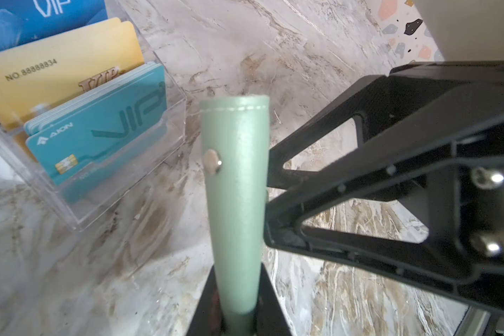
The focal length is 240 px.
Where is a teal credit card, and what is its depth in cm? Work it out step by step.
Pixel: (80, 134)
Endpoints: (39, 162), (165, 99)
Size in the image = √((165 − 39)² + (162 − 99)²) = 141 px
Actual size ≈ 8.8 cm
Depth = focal length × actual size / size in the image = 240 × 8.8 / 141 = 15.0 cm
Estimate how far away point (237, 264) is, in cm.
6.6
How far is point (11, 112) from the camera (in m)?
0.125
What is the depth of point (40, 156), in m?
0.126
